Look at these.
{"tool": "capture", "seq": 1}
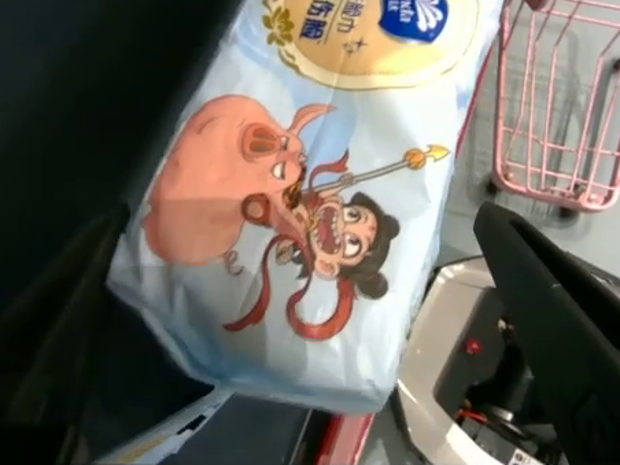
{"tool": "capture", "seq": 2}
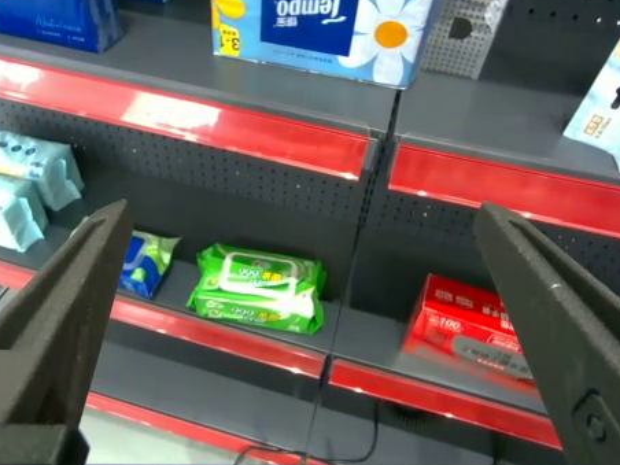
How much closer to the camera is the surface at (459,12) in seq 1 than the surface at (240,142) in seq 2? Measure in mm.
266 millimetres
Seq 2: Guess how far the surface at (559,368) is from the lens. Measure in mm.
roughly 99 millimetres
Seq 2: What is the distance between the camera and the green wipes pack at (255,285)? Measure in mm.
roughly 649 millimetres
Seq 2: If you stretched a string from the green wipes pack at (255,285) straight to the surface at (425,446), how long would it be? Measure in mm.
roughly 528 millimetres
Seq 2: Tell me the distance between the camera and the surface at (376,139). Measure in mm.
roughly 385 millimetres
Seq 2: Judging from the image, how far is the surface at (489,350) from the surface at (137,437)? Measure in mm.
roughly 789 millimetres
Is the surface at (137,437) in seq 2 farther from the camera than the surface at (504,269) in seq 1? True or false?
true
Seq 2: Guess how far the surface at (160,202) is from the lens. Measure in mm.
roughly 766 millimetres
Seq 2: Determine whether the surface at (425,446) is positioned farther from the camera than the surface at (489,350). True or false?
true
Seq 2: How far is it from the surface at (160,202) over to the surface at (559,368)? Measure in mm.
roughly 740 millimetres
